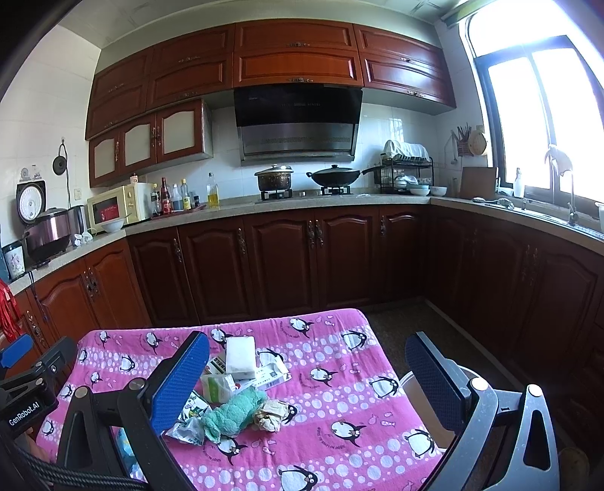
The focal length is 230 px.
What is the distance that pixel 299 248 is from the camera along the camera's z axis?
4.471 feet

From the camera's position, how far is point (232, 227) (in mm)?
1263

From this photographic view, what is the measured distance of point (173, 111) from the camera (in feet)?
3.852

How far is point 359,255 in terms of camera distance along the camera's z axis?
4.696ft

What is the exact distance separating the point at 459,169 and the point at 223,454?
2.279 metres

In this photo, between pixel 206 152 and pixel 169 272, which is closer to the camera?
pixel 169 272

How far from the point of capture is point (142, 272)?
125.3 cm

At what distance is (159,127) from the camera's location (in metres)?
1.196

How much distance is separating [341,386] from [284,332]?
0.619ft

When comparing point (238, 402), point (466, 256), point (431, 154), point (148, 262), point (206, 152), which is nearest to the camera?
point (238, 402)

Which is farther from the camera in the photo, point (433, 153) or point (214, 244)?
point (433, 153)

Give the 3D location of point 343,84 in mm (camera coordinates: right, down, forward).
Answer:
(272, -1279, 1239)

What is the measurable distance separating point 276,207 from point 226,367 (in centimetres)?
100.5

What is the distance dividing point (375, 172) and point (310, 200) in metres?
0.914

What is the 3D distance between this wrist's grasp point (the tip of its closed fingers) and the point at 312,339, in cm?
40.6

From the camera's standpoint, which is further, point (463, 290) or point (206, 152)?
point (206, 152)

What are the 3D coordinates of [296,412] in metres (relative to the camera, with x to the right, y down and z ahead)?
(-0.014, 0.251, 0.351)

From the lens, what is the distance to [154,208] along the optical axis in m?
1.403

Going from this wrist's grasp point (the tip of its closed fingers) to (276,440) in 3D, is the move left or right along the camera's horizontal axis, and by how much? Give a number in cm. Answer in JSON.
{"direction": "left", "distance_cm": 4.5}

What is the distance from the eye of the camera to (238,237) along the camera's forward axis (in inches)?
50.70

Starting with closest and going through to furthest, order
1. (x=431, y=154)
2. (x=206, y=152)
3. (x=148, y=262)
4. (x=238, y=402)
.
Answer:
(x=238, y=402) < (x=148, y=262) < (x=206, y=152) < (x=431, y=154)

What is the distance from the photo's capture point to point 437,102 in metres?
1.329

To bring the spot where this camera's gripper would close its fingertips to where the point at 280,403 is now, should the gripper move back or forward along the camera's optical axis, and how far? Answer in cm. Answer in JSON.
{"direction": "forward", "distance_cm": 21.1}

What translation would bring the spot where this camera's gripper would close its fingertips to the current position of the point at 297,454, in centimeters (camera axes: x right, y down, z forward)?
(-1.2, 24.4, 13.9)

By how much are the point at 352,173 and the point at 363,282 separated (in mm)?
730

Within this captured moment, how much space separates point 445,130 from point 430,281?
144.0cm

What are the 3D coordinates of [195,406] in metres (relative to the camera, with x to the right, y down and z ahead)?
(-0.188, 0.238, 0.318)
